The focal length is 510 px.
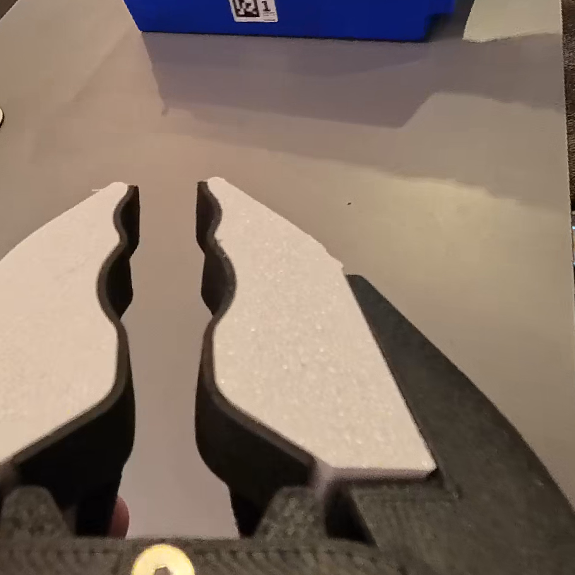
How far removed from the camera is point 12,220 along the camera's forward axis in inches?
14.09

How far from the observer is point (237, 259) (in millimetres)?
98

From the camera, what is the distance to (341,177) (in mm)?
341

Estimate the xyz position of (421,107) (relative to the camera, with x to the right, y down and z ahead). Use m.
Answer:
(0.087, -0.124, 0.363)

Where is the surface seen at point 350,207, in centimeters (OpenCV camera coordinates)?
(3.6, -5.1, 32.7)

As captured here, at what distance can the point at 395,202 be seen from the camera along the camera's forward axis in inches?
12.82

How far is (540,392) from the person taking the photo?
0.264 metres

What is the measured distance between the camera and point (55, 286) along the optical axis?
0.277 feet

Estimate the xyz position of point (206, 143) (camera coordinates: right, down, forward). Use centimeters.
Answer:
(-6.2, -11.0, 37.2)

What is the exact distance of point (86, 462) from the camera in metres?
0.069

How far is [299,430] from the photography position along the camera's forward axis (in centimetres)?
7.2

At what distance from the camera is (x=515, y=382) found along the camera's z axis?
0.267m
